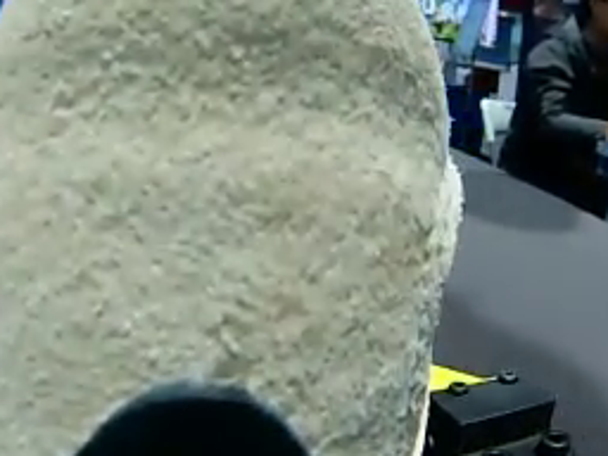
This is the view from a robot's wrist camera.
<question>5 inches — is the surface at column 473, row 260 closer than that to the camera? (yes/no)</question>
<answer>No.</answer>
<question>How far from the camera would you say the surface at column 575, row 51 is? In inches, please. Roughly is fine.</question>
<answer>The depth is 51 inches.</answer>
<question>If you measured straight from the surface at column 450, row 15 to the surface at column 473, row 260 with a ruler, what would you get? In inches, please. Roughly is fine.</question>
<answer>Roughly 104 inches.</answer>
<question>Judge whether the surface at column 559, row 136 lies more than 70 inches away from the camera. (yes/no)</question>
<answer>No.</answer>
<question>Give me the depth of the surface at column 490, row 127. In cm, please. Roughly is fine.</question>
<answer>Around 165 centimeters.</answer>
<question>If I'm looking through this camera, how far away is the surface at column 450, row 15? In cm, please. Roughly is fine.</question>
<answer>The camera is 254 centimeters from the surface at column 450, row 15.</answer>
